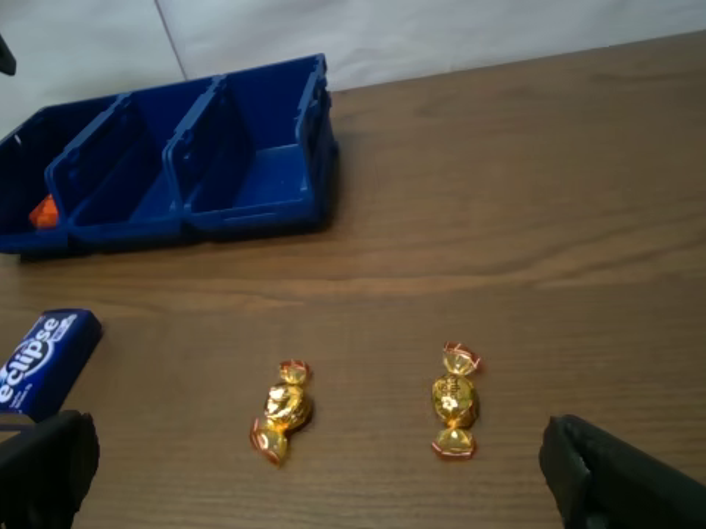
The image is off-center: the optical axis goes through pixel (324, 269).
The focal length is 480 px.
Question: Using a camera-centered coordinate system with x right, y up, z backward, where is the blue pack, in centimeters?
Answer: [-16.8, -5.7, -28.4]

